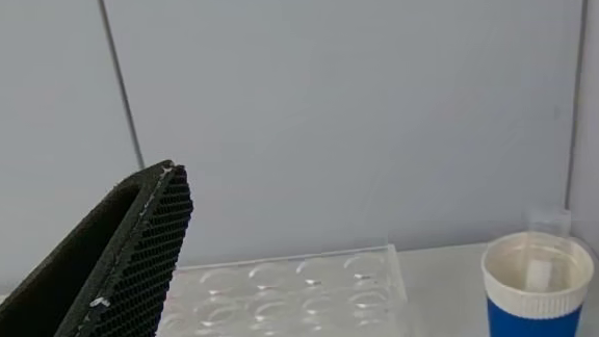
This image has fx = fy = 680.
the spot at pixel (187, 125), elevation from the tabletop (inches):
5.6
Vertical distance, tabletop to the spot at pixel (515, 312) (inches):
2.8
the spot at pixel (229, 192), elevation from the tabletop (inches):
2.9
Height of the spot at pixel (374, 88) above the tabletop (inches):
6.3
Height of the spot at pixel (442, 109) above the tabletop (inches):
5.3
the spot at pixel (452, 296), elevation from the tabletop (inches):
0.0
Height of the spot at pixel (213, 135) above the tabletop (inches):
5.1
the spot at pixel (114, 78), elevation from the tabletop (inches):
7.4
